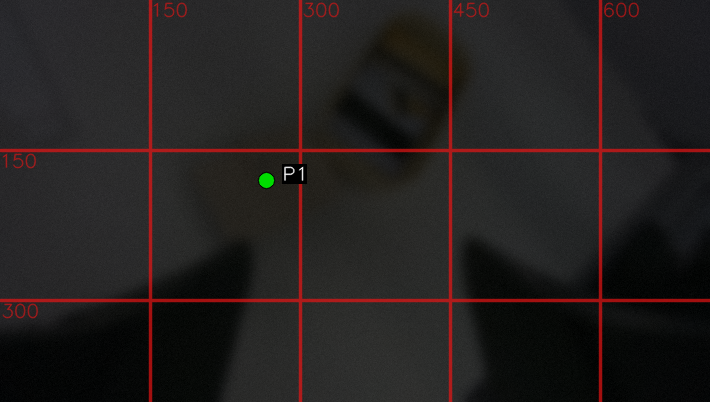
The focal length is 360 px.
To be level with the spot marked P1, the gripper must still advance 12.3 centimeters.
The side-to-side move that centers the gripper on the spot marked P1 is 7.5 centimeters left.
